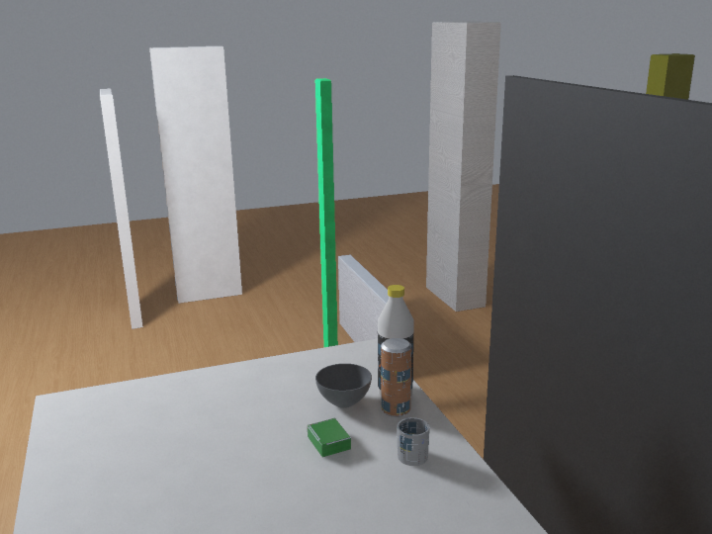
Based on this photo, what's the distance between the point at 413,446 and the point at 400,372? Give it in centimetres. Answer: 15.1 cm
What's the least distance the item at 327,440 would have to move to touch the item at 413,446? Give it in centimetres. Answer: 7.7 cm
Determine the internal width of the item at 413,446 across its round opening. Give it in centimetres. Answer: 4.7 cm
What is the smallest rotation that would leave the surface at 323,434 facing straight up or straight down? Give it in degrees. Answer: 0°
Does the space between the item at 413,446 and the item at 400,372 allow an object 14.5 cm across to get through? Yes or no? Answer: No
